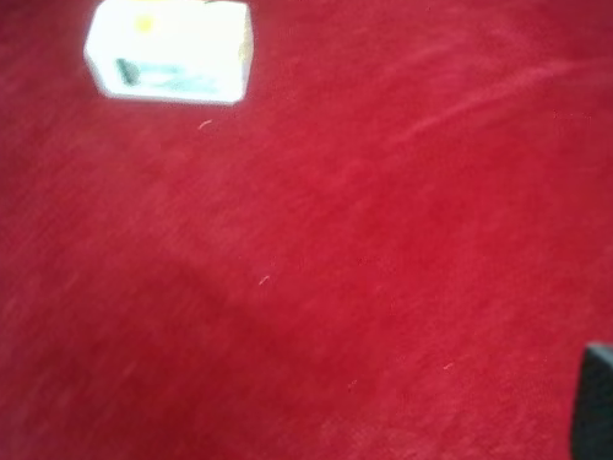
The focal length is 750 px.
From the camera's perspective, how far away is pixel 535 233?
427 mm

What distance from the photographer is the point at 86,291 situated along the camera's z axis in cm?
41.9

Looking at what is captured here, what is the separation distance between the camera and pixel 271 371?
39.1 cm

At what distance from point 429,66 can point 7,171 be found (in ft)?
0.897

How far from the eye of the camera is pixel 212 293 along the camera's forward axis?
41.4 cm

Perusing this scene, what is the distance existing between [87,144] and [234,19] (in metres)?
0.125

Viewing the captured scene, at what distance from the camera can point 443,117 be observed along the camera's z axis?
0.473m

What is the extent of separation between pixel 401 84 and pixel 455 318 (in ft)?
0.552

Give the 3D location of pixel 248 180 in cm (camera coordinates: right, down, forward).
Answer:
(-3.5, -2.9, 45.0)

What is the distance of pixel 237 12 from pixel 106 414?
0.270 meters

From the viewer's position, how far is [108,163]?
18.27 inches

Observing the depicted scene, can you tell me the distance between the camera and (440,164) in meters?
0.452

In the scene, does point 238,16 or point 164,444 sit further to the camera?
point 238,16

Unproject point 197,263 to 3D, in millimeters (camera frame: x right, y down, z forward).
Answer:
(-61, 19, 425)

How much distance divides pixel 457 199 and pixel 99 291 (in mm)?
210

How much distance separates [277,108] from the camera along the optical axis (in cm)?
48.2

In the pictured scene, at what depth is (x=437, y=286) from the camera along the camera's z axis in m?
0.412

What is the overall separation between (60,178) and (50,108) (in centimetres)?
6.0

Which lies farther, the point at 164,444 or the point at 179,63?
the point at 179,63

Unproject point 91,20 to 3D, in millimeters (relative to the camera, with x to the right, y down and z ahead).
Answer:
(-147, -144, 529)

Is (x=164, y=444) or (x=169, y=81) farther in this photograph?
(x=169, y=81)
